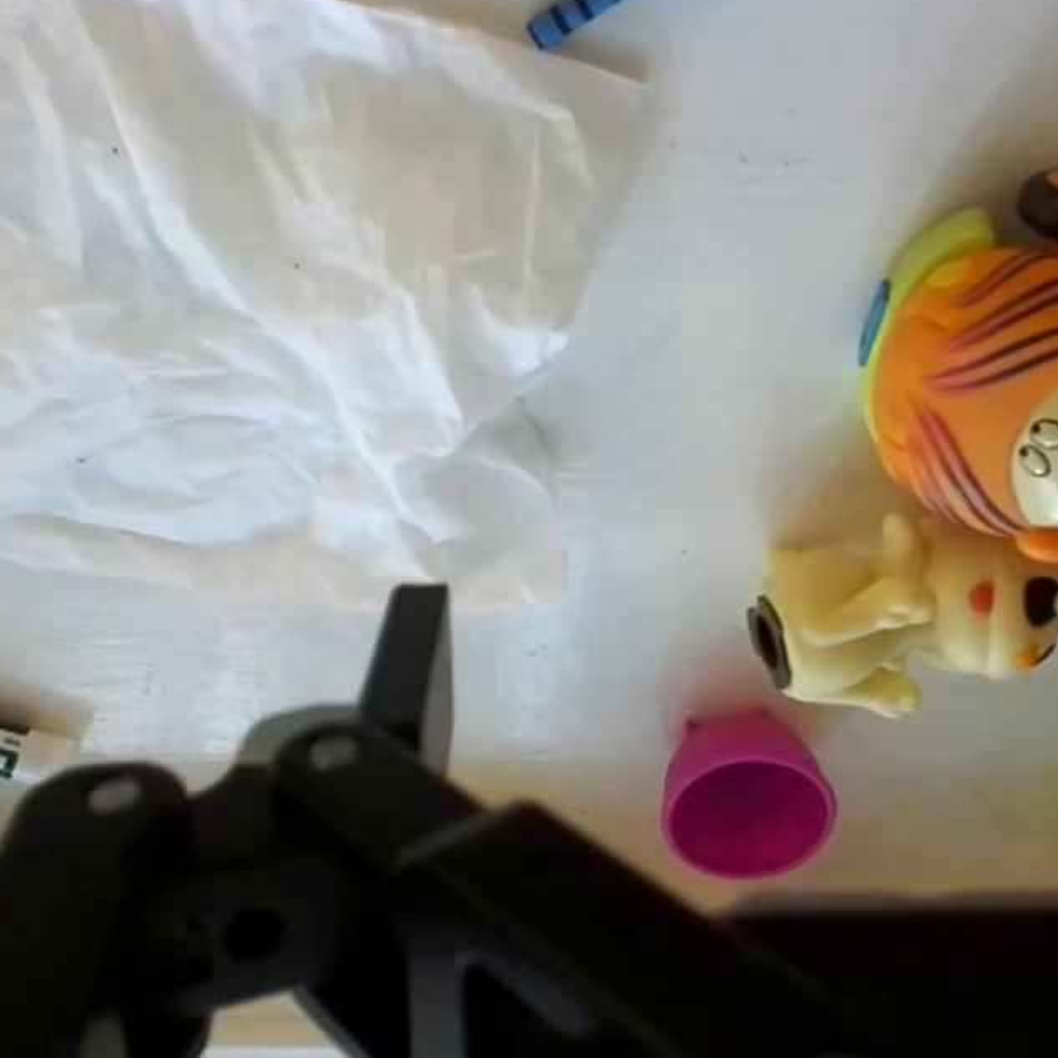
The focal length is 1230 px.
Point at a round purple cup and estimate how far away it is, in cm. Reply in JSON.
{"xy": [752, 801], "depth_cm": 42.9}
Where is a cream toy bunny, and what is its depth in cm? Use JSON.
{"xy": [953, 600], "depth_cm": 35.8}
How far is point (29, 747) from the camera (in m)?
0.42
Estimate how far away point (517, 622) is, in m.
0.41
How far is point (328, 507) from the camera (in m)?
0.38
